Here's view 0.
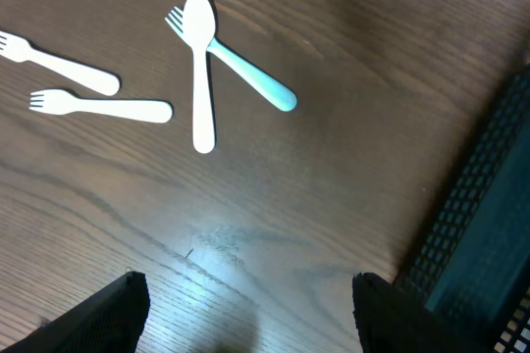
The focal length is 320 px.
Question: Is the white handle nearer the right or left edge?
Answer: left

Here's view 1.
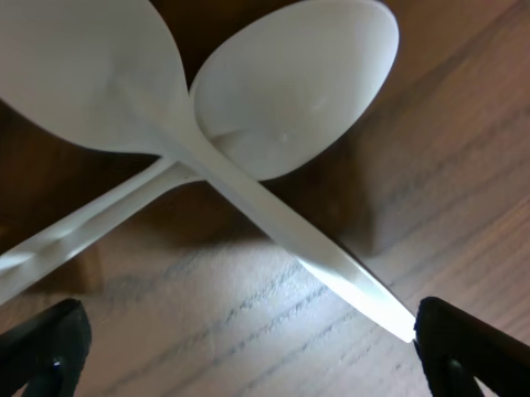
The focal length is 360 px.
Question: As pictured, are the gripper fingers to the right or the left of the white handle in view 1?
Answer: right

